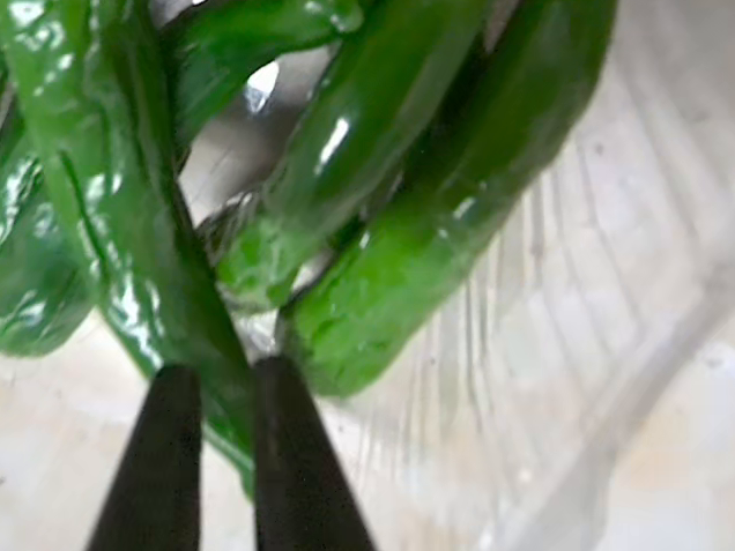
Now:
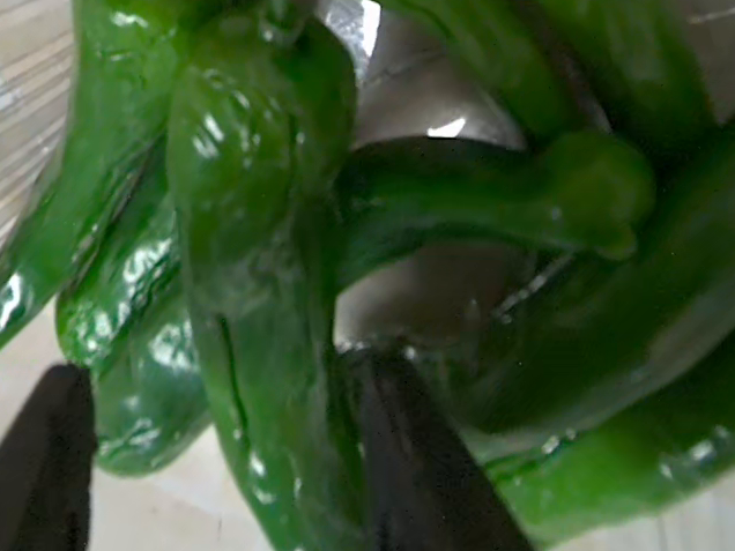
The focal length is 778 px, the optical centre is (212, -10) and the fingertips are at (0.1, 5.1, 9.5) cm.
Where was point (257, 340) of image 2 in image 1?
[97, 170]
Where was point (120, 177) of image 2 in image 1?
out of view
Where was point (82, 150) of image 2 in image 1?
out of view
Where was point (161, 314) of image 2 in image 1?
[37, 197]
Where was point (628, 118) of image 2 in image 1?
out of view
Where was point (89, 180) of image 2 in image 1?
out of view
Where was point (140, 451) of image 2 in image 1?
[30, 322]
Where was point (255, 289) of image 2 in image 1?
[83, 115]
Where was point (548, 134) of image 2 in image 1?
out of view
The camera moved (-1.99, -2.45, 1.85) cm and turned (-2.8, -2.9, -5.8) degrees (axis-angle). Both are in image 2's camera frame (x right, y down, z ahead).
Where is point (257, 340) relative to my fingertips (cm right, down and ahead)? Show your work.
Match in image 1: (97, 170)
Lens distortion: small
With the camera's turn undone = (97, 170) rotated by (2.8, 2.9, 5.8) degrees = (122, 119)
Disparity in y = 119 - 340 = -221 px
Pixels from centre = 119 - (-10) = 129 px
Depth = (focal length * move down - pixels from centre * move ahead) / disparity = (778 * (-2.45) - 129 * 1.85) / (-221) = (-1906.1 - 238.65) / (-221) = -2144.75 / (-221) = 9.7 cm
Right of the camera ≈ 0.6 cm
Down from the camera ≈ 4.1 cm
Offset = (right, down, depth) - fingertips = (0.6, 4.1, 9.7) - (0.1, 5.1, 9.5) = (0.5, -1.0, 0.2) cm
Is that point where the fingertips would close? maybe
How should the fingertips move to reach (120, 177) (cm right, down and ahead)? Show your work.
Match in image 1: out of view, so can't triangulate
Depth by eye ≈ 11.4 cm
Right of the camera = (x - centre x) * depth / focal length = (120 - 212) * 11.4 / 778 = -1.3 cm
Down from the camera = (y - centre y) * depth / focal length = (177 - (-10)) * 11.4 / 778 = 2.7 cm
Offset = (right, down, depth) - fingertips = (-1.3, 2.7, 11.4) - (0.1, 5.1, 9.5) = (-1.4, -2.4, 1.9) cm
Is that point where the fingertips would close? no
